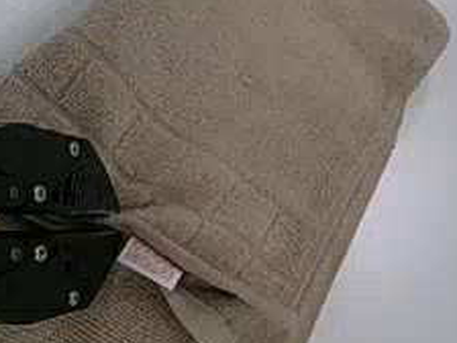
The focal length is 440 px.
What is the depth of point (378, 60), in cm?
29.8
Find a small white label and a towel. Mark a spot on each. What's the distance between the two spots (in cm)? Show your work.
Small white label: pixel (139, 258), depth ~ 19.5 cm
Towel: pixel (233, 82), depth ~ 24.3 cm
Gap in the image plane ~ 10.0 cm
Depth gap = 24.3 - 19.5 = 4.8 cm
Straight-line distance = sqrt(gap in the image plane**2 + depth gap**2) = sqrt(10.0**2 + 4.8**2) = 11.1 cm
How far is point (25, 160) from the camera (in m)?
0.146
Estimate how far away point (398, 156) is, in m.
0.318
